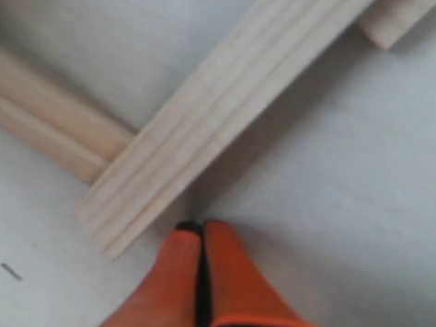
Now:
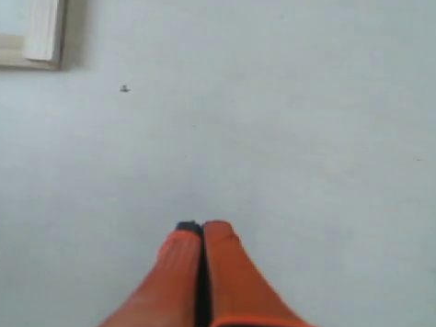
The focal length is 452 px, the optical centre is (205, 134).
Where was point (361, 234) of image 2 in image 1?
out of view
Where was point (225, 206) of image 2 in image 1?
out of view
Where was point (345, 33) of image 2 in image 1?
out of view
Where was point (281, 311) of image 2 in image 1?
on the gripper
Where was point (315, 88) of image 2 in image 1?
out of view
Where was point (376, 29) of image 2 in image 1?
out of view
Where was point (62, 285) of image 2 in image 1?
out of view
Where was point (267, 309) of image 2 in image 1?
on the gripper
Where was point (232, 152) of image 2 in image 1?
out of view
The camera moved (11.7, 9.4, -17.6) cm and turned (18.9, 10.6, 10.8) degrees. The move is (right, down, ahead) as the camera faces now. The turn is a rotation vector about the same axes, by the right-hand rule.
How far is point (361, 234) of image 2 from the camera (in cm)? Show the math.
Match in image 1: out of view, so can't triangulate
Estimated depth ≈ 25.2 cm
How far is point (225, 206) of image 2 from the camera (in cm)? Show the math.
Match in image 1: out of view, so can't triangulate
Estimated depth ≈ 26.3 cm
